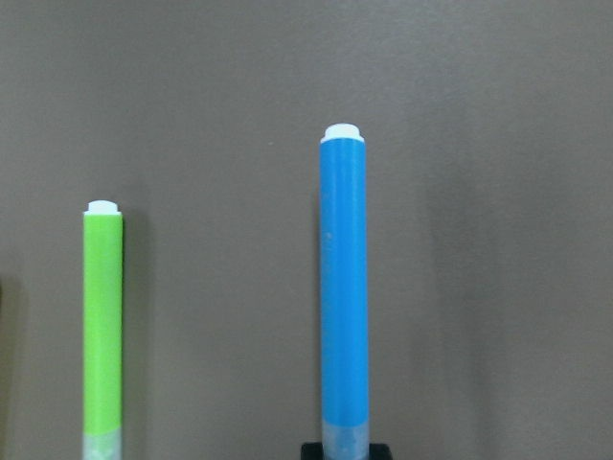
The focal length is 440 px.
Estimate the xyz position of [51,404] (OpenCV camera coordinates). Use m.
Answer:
(-0.117, 0.081, 0.201)

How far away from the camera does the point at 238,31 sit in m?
0.20

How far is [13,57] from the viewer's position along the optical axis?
0.21 m

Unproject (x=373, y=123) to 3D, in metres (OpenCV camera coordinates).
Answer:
(0.028, -0.045, 0.187)

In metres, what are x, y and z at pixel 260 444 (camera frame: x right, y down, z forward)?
(-0.020, 0.092, 0.187)

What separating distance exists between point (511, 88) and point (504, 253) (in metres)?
0.07

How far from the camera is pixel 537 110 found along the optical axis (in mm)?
179

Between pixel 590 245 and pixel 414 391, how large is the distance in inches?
3.59

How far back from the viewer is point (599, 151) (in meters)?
0.17

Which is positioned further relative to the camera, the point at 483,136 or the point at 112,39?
the point at 112,39

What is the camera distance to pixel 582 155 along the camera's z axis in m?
0.18

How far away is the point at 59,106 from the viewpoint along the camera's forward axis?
0.20 meters

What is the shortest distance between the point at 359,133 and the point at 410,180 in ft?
0.10

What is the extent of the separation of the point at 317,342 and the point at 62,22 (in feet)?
0.62

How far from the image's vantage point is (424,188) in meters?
0.18

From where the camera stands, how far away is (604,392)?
17.2cm

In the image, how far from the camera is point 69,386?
20.0 cm

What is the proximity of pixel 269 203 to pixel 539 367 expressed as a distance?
0.421 ft

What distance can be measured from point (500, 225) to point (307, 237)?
3.10 inches

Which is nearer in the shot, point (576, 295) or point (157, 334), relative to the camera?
point (576, 295)
